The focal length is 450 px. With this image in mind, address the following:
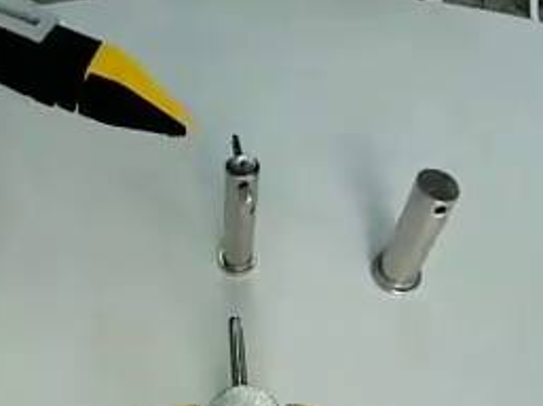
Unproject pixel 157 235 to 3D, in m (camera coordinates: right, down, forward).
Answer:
(-0.059, 0.017, 0.225)

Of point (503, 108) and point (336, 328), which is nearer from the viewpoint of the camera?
point (336, 328)

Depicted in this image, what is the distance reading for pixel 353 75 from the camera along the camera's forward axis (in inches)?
14.01

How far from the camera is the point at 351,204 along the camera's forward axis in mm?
253

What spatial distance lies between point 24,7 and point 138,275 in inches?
5.33

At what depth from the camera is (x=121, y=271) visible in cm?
20.7

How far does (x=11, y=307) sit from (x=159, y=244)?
0.082 metres

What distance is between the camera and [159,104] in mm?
169

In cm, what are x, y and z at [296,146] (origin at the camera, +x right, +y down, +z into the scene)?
(1.7, -3.6, 28.4)

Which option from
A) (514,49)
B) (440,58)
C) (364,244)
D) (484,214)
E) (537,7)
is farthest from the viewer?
(537,7)

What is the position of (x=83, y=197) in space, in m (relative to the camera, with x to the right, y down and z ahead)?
(-0.106, -0.003, 0.238)

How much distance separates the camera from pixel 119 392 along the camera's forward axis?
0.166 m

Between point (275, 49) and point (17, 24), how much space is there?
0.258 meters

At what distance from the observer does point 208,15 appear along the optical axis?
0.415 meters

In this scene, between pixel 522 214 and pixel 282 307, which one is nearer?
pixel 282 307

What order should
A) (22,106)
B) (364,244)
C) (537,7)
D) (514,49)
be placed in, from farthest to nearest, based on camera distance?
(537,7), (514,49), (22,106), (364,244)

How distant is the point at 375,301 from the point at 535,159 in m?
0.202

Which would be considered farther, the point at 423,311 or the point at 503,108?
the point at 503,108

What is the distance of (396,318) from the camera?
0.204m

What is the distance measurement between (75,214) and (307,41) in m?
0.265

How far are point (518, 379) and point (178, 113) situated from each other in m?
0.201

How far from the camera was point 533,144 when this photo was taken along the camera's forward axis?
12.56 inches

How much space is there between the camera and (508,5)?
110.15 inches
